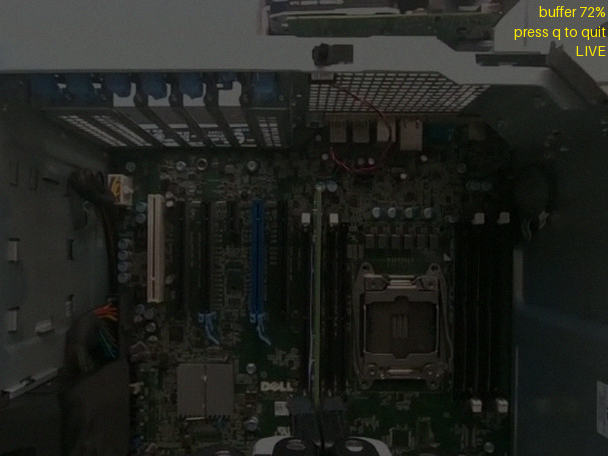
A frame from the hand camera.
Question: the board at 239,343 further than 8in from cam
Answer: Yes

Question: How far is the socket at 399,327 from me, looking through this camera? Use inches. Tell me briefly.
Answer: Close to 13.9in.

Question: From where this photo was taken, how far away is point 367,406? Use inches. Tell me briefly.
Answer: Somewhere near 13.9in.

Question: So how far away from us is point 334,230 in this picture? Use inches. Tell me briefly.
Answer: Roughly 14.0in.

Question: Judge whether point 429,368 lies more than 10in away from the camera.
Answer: Yes

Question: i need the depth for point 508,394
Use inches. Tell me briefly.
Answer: Estimated at 13.9in.

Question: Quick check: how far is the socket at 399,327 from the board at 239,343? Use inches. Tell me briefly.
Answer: Straight line: 5.2in.

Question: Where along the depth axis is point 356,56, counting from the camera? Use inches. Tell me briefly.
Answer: That's 8.4in.

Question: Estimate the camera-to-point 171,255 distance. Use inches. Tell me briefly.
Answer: The depth is 14.0in.

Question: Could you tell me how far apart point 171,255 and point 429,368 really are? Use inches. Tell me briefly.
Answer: It comes to 9.0in.

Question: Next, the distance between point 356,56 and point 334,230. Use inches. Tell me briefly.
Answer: ~6.5in

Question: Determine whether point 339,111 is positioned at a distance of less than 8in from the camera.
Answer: No

